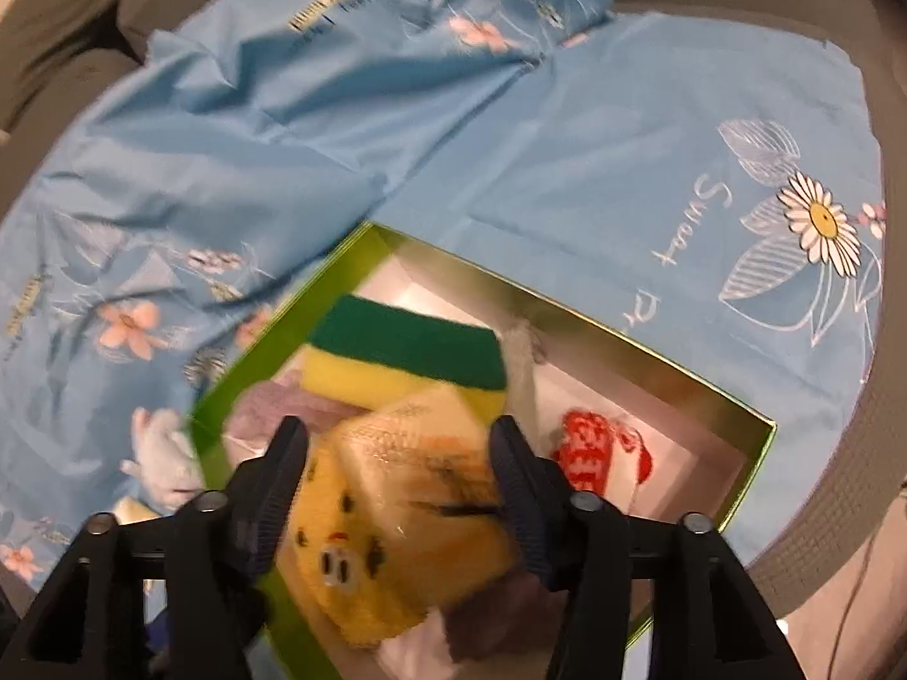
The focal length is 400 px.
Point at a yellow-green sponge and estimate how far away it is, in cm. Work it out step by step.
Position in the image: (396, 343)
Opposite edges: (309, 339), (505, 388)
Size in the image = sqrt((505 - 309)**2 + (388 - 339)**2) = 202 px
Actual size ~ 9.1 cm
Distance = focal length * actual size / size in the image = 400 * 9.1 / 202 = 18.0 cm
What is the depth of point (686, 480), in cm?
14.7
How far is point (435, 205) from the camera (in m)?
0.378
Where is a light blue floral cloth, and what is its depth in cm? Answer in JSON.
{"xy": [428, 60], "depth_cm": 39.5}
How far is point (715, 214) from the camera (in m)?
0.195
